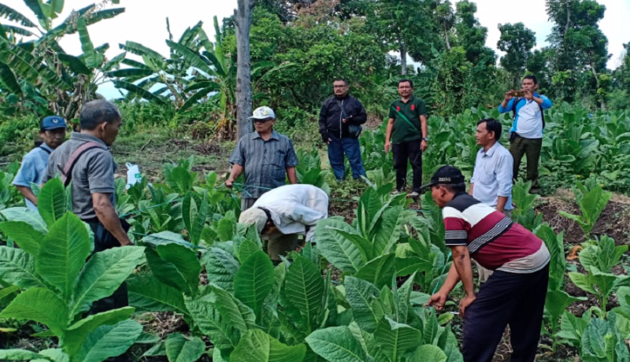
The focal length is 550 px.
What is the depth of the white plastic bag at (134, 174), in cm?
683.2
